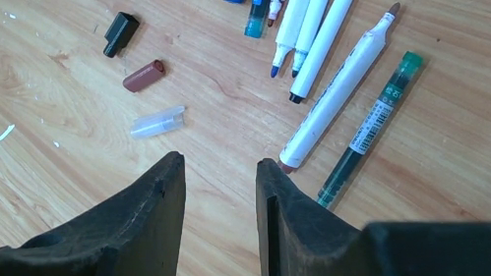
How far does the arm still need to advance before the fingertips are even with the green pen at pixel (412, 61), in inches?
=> Around 3.0 in.
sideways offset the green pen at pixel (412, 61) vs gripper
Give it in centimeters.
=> Right: 9.5 cm.
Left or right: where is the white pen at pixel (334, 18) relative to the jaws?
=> Right.
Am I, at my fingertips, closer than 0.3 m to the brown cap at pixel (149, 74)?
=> Yes.
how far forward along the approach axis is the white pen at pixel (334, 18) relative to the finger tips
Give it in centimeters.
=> Around 10.7 cm.
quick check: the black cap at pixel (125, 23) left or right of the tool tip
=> Left.
